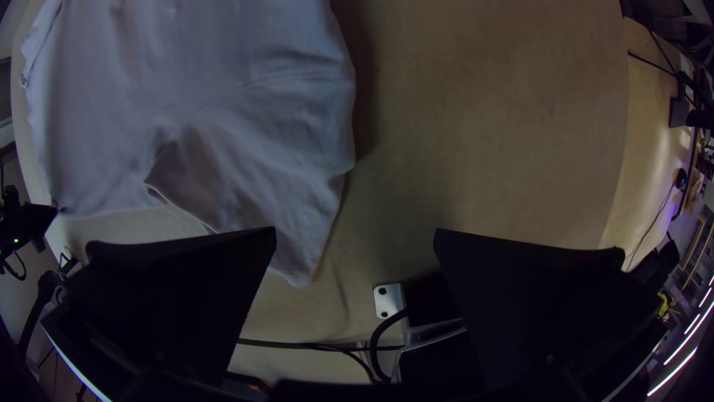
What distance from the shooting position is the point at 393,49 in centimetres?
14.9

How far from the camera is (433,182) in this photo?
0.18 meters

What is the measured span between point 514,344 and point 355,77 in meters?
0.16

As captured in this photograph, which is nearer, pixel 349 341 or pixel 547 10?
pixel 547 10

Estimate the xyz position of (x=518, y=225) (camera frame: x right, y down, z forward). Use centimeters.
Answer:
(15.2, 5.3, 20.0)

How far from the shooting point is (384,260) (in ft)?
0.69

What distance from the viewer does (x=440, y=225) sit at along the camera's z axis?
7.79 inches

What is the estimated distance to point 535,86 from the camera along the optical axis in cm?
15.4

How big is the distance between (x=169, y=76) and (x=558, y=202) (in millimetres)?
360

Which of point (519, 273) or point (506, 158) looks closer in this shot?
point (519, 273)

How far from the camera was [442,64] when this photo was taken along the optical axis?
152 millimetres

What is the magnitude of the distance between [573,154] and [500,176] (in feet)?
0.29

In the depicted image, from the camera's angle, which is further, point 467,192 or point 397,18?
point 467,192

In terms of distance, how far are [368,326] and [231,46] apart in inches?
11.76

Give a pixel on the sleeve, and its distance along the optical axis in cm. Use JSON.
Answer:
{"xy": [291, 253], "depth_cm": 20.4}

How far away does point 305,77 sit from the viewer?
0.15 m

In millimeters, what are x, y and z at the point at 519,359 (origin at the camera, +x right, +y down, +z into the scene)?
(48, 55, 47)

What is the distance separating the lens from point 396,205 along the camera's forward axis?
0.625 feet
